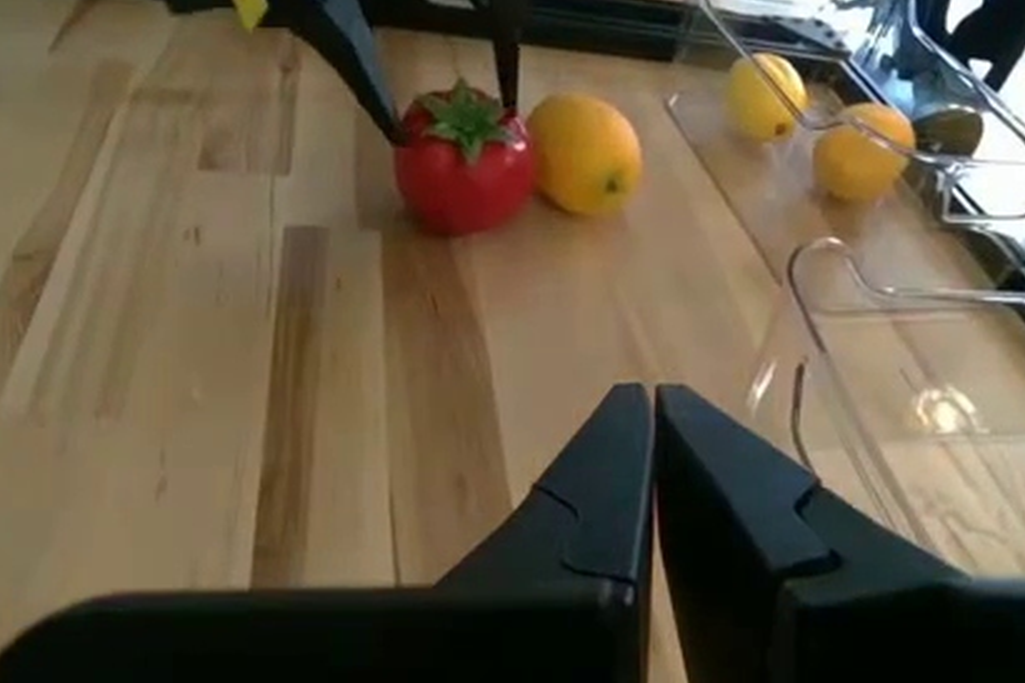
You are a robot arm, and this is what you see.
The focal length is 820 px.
Width-wise, the tomato seen at <463, 161> comes in at 2.5 in.
The distance between the lens and the tomato seen at <463, 161> is 14.5 in.
The segment joining the tomato seen at <463, 161> and the round yellow-orange lemon-shaped fruit seen at <581, 131> has a length of 3.0 in.
The distance from the camera to the round yellow-orange lemon-shaped fruit seen at <581, 131> is 16.5 in.
